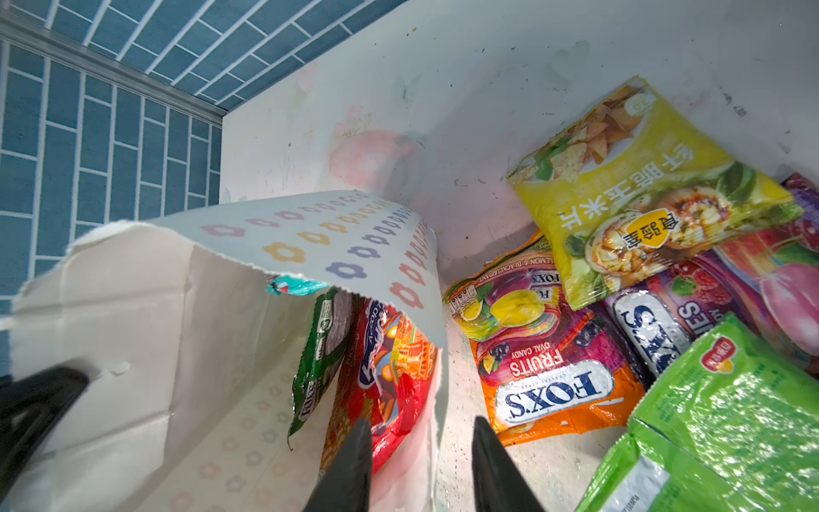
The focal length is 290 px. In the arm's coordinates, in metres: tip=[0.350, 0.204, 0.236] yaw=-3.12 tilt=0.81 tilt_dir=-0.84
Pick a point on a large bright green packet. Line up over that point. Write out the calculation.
Large bright green packet: pixel (718, 446)
Where the gripper would land: (413, 433)
Offset right in the picture ≈ 0.107 m
Offset up in the picture ≈ -0.043 m
Picture right, in the arm's axes = (cos(yaw), sin(yaw)) = (cos(-3.12), sin(-3.12)) = (-1.000, -0.022)
Picture up, in the arm's axes = (-sin(yaw), cos(yaw)) = (0.022, -1.000)
Move = offset right × picture right + offset up × picture up = 0.107 × (-1.000, -0.022) + (-0.043) × (0.022, -1.000) = (-0.108, 0.041) m
New position = tip + move = (0.350, 0.204) + (-0.108, 0.041) = (0.242, 0.245) m
Distance to move = √((-0.108)² + 0.041²) = 0.116 m
Lined up already (within 0.02 m)? 0.116 ≥ 0.02, so no
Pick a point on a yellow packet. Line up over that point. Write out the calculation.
Yellow packet: pixel (635, 194)
Where the gripper would land: (413, 433)
Offset right in the picture ≈ 0.076 m
Offset up in the picture ≈ 0.112 m
Picture right, in the arm's axes = (cos(yaw), sin(yaw)) = (cos(-3.12), sin(-3.12)) = (-1.000, -0.022)
Picture up, in the arm's axes = (-sin(yaw), cos(yaw)) = (0.022, -1.000)
Move = offset right × picture right + offset up × picture up = 0.076 × (-1.000, -0.022) + 0.112 × (0.022, -1.000) = (-0.074, -0.114) m
New position = tip + move = (0.350, 0.204) + (-0.074, -0.114) = (0.276, 0.090) m
Distance to move = √((-0.074)² + (-0.114)²) = 0.136 m
Lined up already (within 0.02 m)? 0.136 ≥ 0.02, so no
